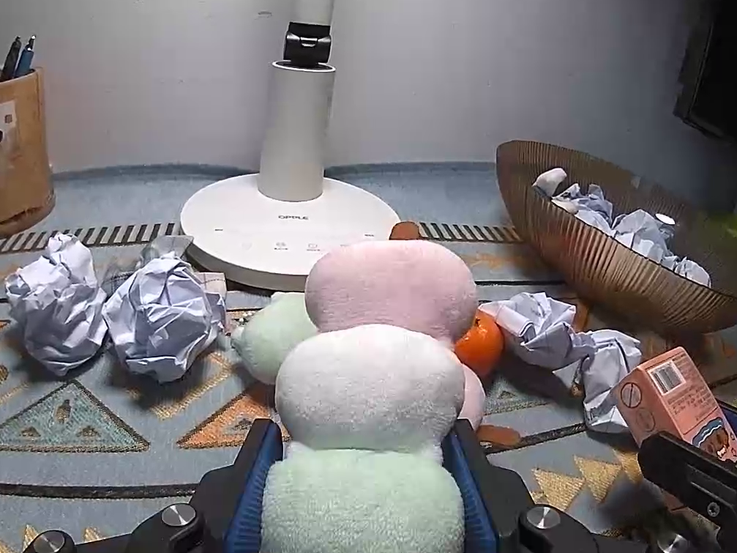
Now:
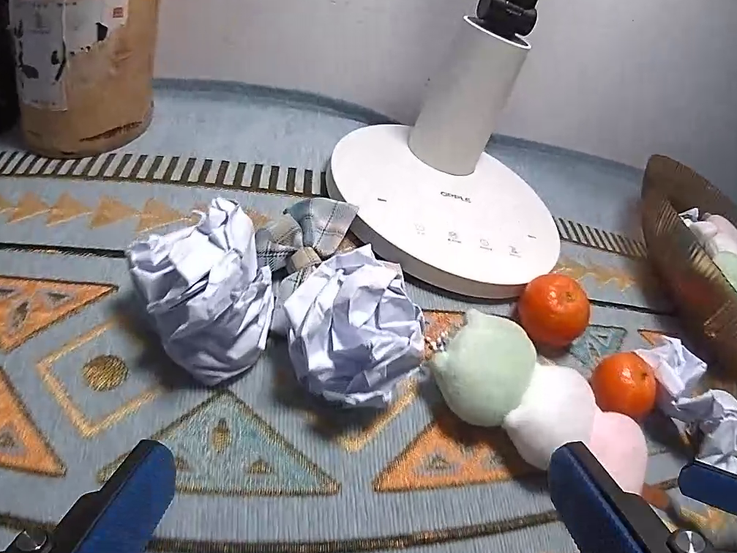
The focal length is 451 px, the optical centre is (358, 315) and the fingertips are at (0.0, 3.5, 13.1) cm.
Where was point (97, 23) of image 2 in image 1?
out of view
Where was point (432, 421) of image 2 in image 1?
[243, 392]
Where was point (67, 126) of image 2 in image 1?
out of view
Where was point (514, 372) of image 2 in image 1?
[297, 329]
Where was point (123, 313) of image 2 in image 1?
[11, 337]
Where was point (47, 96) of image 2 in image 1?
out of view
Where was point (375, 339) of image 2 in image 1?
[154, 308]
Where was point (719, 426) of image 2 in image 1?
[594, 360]
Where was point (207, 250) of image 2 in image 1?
[45, 267]
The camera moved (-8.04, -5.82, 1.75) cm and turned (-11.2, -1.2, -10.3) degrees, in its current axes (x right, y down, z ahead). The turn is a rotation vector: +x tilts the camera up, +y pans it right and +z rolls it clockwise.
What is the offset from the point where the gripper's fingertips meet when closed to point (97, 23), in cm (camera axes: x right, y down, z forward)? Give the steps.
In image 1: out of view, so can't triangulate
Depth by eye: about 16.9 cm
Right of the camera: about -13.6 cm
Down from the camera: about -15.3 cm
Offset = (right, down, depth) - fingertips = (-13.6, -15.3, 16.9) - (0.0, 3.5, 13.1) = (-13.6, -18.8, 3.8) cm
Would closing now pinch that exact spot? no
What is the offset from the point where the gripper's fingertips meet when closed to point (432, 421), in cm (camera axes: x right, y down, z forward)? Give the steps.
In image 1: (243, 392)
Lens distortion: small
Without the rotation = (243, 392) rotated by (11.2, 1.2, 10.3) degrees = (250, 283)
Shift in x = 250 - 432 = -182 px
Pixels from centre = 250 - 358 = -108 px
Depth = (focal length * move right - pixels from centre * move ahead) / shift = (451 * (-8.04) - (-108) * 1.75) / (-182) = (-3626.04 - (-189)) / (-182) = -3437.04 / (-182) = 18.9 cm
Right of the camera: about 3.2 cm
Down from the camera: about 4.6 cm
Offset = (right, down, depth) - fingertips = (3.2, 4.6, 18.9) - (0.0, 3.5, 13.1) = (3.2, 1.1, 5.8) cm
Would closing now pinch that exact spot? no
